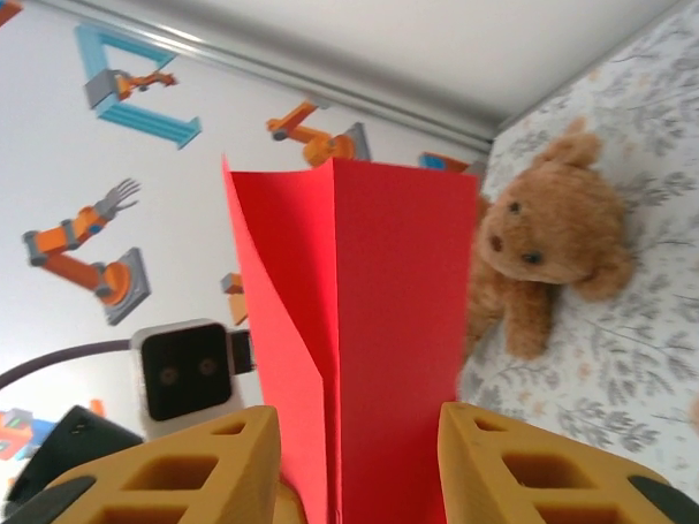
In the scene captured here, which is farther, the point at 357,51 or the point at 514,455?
the point at 357,51

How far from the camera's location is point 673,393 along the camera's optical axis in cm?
29.5

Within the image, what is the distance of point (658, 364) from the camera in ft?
1.024

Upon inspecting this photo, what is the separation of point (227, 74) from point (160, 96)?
0.113m

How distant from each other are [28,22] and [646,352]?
933 millimetres

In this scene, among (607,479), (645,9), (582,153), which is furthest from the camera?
(645,9)

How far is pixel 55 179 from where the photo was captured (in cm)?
70.6

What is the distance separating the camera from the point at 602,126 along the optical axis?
1.494 feet

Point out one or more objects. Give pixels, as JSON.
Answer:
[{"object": "red paper", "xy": [390, 309]}]

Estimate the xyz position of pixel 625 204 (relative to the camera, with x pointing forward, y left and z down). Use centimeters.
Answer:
(39.0, -24.2, -5.0)

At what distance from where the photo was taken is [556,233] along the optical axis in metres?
0.369

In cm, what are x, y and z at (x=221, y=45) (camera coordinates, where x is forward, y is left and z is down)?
(73.1, 20.6, -35.0)

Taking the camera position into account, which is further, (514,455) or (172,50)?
(172,50)

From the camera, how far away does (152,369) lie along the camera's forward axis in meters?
0.210

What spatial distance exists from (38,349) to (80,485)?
0.755 m

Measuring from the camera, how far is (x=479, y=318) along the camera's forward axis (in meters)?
0.519

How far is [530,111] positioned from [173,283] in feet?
1.977

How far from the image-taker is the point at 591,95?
0.490 m
